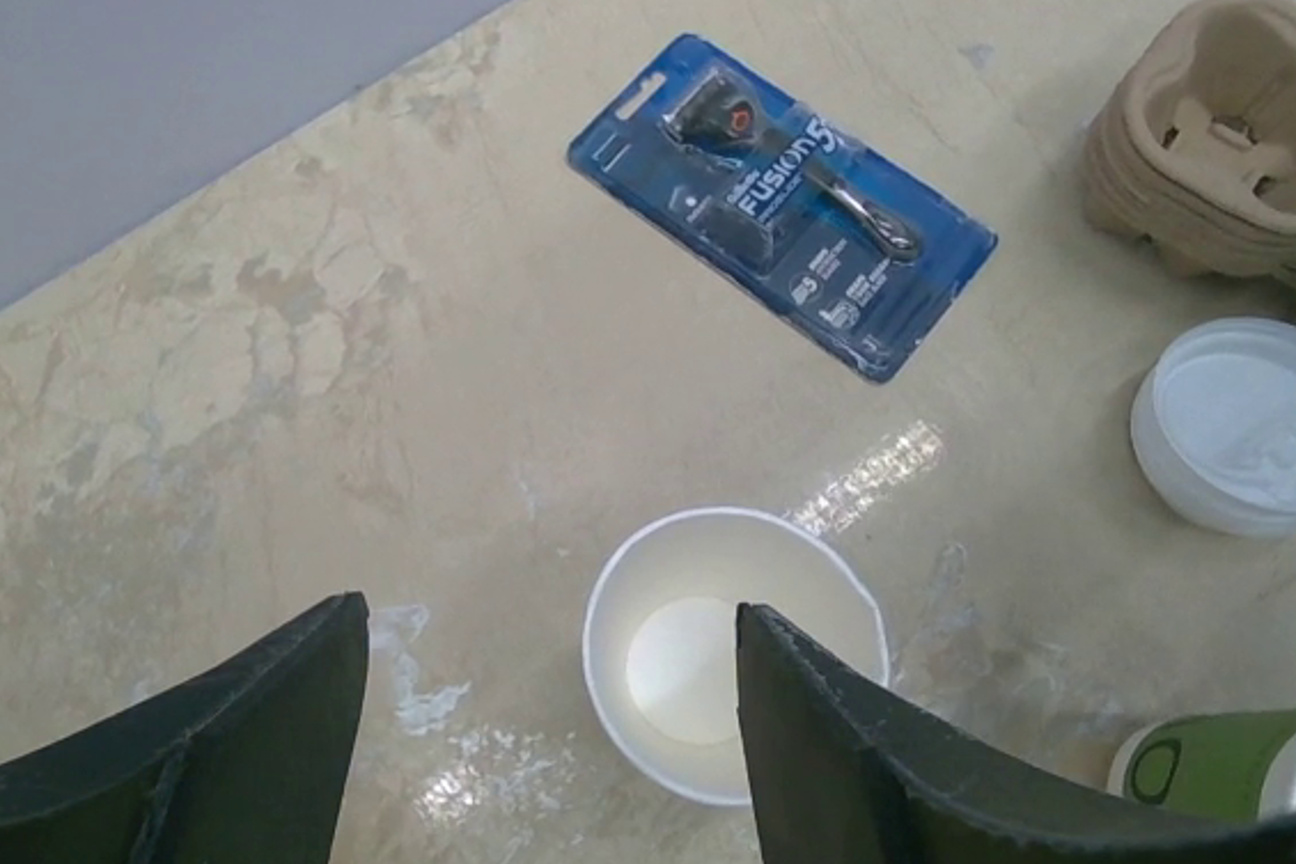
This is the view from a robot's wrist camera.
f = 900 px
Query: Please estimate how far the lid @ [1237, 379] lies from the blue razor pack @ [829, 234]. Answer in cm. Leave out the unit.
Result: 19.1
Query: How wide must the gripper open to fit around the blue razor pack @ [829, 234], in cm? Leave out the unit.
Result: 8.6
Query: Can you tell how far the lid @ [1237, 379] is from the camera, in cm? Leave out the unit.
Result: 39.0
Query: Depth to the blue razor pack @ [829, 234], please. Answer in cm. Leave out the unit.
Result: 43.8
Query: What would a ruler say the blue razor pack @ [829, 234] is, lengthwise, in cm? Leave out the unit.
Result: 19.8
